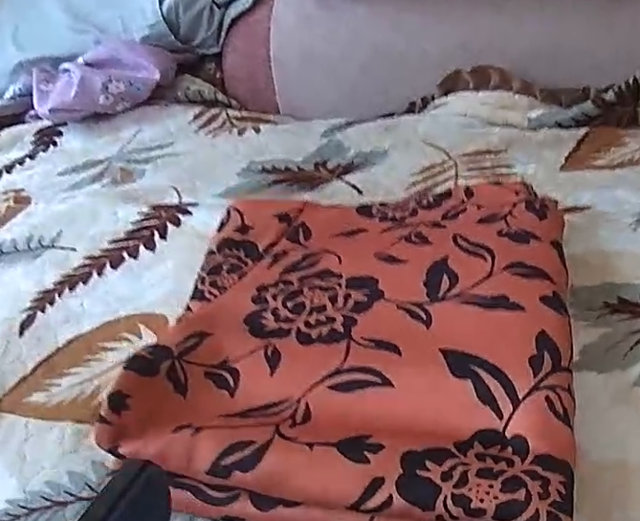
| point (513, 477)-point (43, 432) closer to camera | Point (513, 477) |
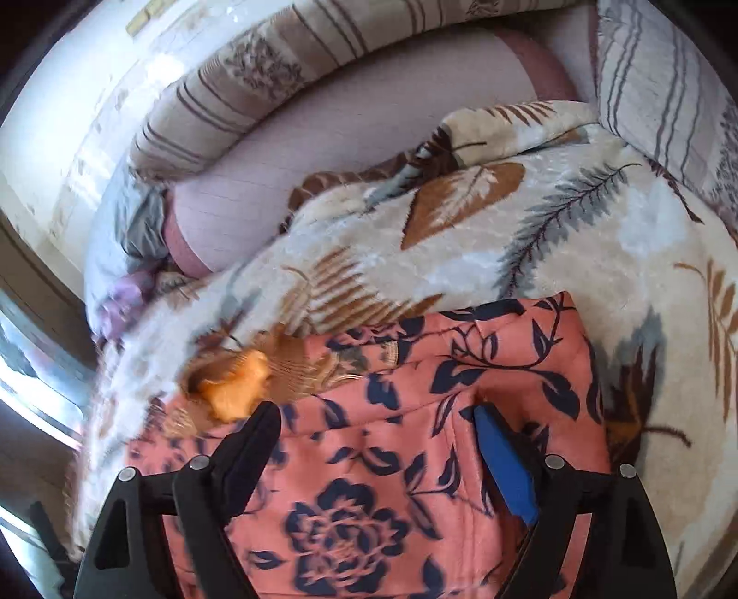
| point (409, 309)-point (462, 369) closer to camera | Point (462, 369) |
